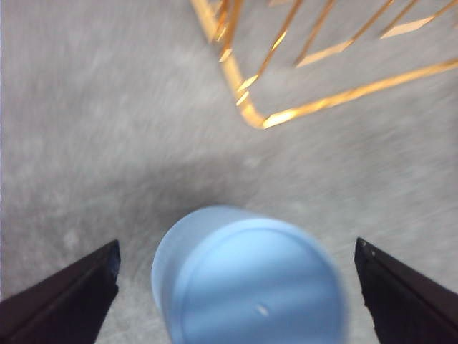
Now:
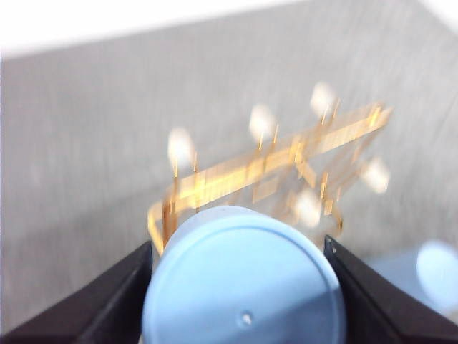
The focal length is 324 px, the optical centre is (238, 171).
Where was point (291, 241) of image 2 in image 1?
moved
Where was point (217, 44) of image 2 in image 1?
out of view
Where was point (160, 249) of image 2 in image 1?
[211, 20]
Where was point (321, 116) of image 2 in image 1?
out of view
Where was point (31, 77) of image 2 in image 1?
out of view
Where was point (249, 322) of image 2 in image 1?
moved
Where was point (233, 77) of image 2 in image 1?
out of view
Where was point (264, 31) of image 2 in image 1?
out of view
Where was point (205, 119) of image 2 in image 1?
out of view
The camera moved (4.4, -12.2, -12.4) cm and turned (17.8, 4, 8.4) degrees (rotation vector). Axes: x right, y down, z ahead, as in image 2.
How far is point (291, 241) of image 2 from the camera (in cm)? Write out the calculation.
Same point in image 1: it moved, so can't triangulate
Depth by eye ~ 9.5 cm
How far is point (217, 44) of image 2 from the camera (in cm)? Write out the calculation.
Same point in image 1: out of view, so can't triangulate
Depth by eye ~ 60.1 cm
